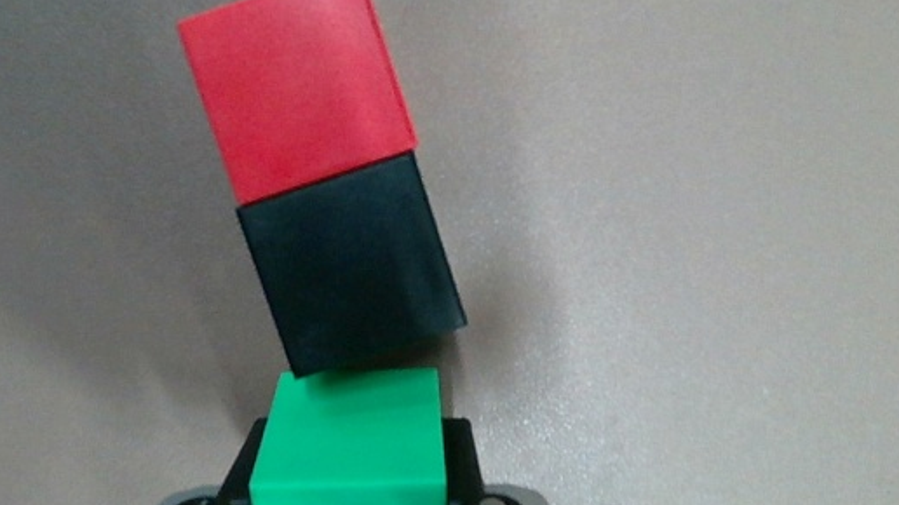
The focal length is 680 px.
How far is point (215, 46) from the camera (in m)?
0.114
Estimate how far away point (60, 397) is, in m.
0.161
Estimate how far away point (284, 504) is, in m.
0.117
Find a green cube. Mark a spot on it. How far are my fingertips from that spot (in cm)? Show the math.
Where the fingertips would meet: pixel (362, 453), depth ≈ 16.4 cm
Green cube: pixel (351, 467), depth ≈ 12.1 cm
Forward = object depth - fingertip depth = 12.1 - 16.4 = -4.3 cm
Right of the fingertips ≈ 0.1 cm
Down from the fingertips ≈ -1.3 cm
Distance = √(forward² + right² + down²) = √((-4.3)² + 0.1² + (-1.3)²) = 4.5 cm
